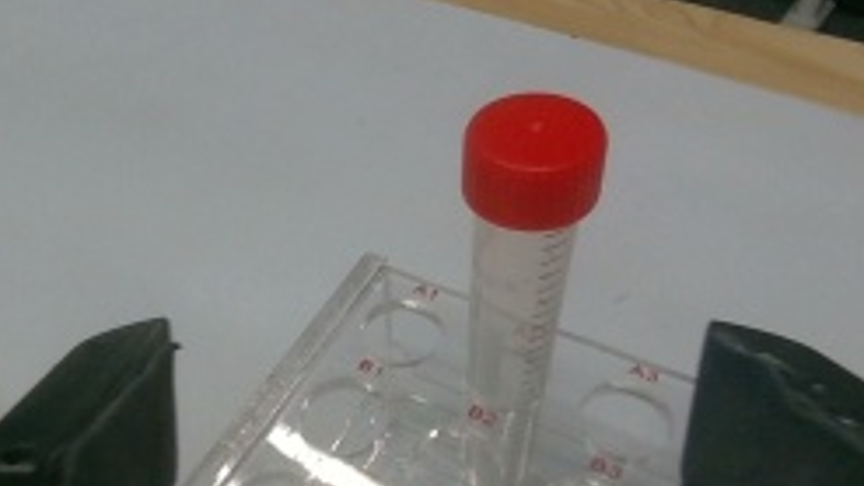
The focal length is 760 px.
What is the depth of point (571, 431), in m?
0.143
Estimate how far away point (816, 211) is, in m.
0.276
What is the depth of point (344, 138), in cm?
32.2
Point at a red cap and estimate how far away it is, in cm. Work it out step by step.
Location: (533, 134)
Opposite edges: (463, 162), (603, 162)
Size in pixels = 603 − 463 = 140 px
Real size ≈ 2.0 cm
Distance from the camera = focal length × real size / size in pixels = 760 × 2.0 / 140 = 10.9 cm
